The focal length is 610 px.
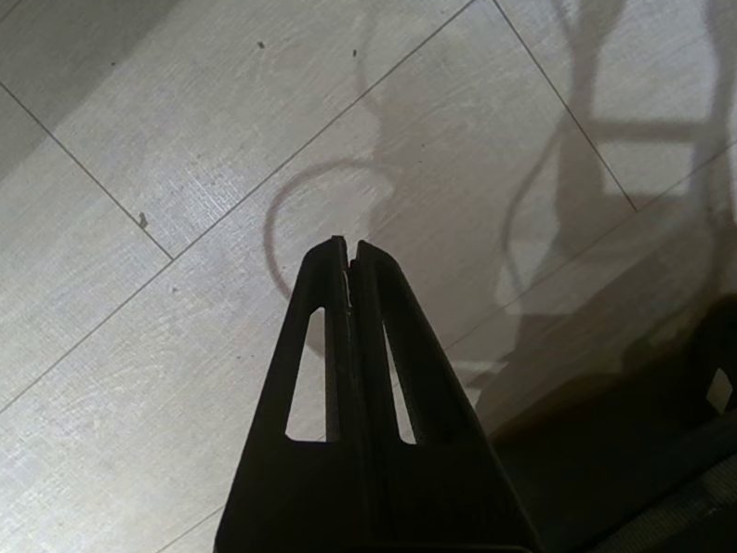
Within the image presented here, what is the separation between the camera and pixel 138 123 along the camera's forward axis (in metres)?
0.409

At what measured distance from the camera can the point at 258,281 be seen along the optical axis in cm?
46.1

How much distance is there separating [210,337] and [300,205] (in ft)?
0.427

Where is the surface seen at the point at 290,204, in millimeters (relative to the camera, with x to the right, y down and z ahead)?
(-58, -54, 442)

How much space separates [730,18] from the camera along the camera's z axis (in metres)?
0.429

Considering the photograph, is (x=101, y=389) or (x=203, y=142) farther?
(x=101, y=389)

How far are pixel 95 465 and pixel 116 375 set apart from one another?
9.6cm

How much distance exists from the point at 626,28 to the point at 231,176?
0.931 feet

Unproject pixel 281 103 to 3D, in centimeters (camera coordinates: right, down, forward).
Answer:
(-6.1, -12.0, 41.6)

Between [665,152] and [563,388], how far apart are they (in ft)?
0.650

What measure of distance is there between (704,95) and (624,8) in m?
0.086

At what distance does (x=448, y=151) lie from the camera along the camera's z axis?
1.447 feet

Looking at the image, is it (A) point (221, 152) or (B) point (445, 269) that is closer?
(A) point (221, 152)

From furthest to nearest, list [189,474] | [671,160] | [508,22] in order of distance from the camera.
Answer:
1. [189,474]
2. [671,160]
3. [508,22]

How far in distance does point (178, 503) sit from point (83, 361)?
161 millimetres

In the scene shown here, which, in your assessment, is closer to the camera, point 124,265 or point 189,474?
point 124,265

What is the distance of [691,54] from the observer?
435 mm

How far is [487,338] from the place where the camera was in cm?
49.9

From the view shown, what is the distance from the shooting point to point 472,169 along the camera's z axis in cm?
44.8

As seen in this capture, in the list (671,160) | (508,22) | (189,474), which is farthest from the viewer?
(189,474)

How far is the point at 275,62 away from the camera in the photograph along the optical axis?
0.406 meters

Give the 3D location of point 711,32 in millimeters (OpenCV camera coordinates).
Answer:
(226, -162, 431)

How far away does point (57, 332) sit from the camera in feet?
1.504
